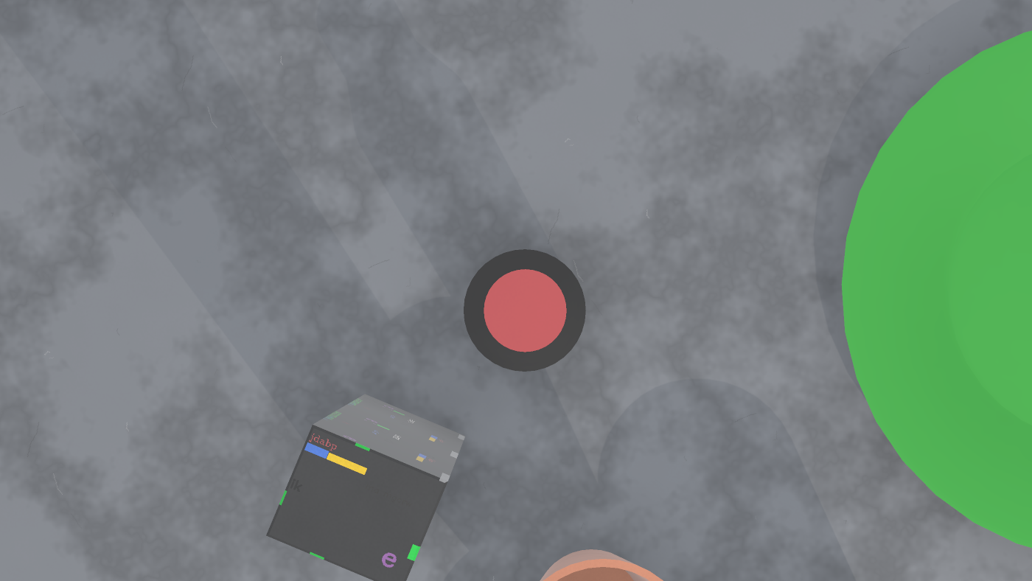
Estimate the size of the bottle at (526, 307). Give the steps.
Real span ~ 4.6 cm
Edges: (481, 353), (567, 267)
Span in pixels = sqrt((567 - 481)**2 + (353 - 267)**2) = 122 px
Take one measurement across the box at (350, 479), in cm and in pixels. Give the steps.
Real span ~ 4.6 cm
Edges: (298, 457), (433, 514)
Span in pixels = sqrt((433 - 298)**2 + (514 - 457)**2) = 147 px
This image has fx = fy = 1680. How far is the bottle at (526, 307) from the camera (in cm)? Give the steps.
Depth = focal length * real span / span in pixels = 1680 * 4.6 / 122 = 63.3 cm
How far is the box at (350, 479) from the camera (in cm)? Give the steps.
Depth = focal length * real span / span in pixels = 1680 * 4.6 / 147 = 52.6 cm
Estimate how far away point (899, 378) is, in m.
0.70
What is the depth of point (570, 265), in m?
0.71
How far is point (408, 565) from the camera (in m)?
0.53
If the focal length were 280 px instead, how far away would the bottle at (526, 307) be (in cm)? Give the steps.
Depth = focal length * real span / span in pixels = 280 * 4.6 / 122 = 10.6 cm
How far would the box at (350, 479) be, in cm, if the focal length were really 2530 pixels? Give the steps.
Depth = focal length * real span / span in pixels = 2530 * 4.6 / 147 = 79.2 cm
